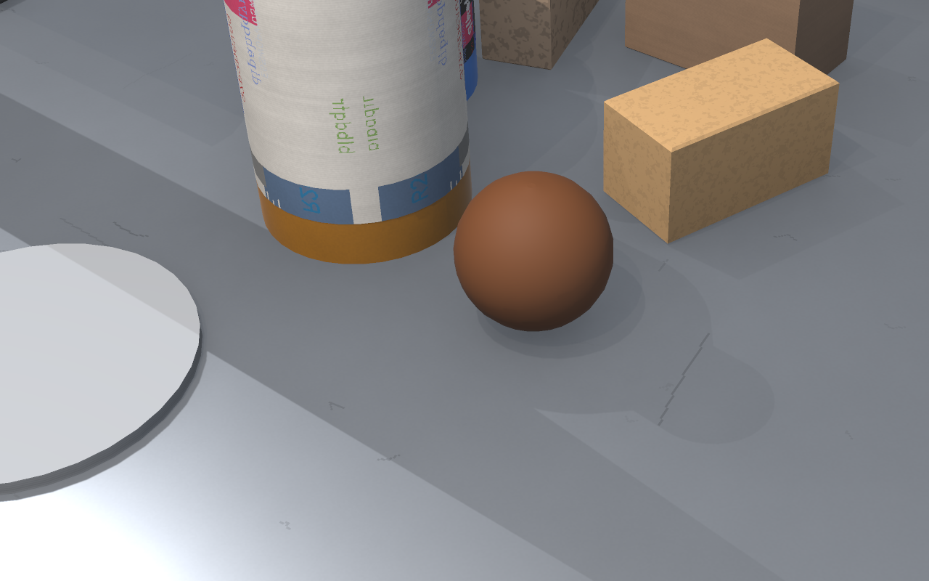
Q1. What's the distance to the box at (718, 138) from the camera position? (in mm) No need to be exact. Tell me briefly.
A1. 416mm.

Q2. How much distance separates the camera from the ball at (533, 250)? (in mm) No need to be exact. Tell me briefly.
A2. Roughly 374mm from the viewpoint.

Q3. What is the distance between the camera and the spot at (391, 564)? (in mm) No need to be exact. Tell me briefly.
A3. Around 342mm.

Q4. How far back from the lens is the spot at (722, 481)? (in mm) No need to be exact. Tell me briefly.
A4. It's about 356mm away.

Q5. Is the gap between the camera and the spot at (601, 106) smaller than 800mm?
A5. Yes.

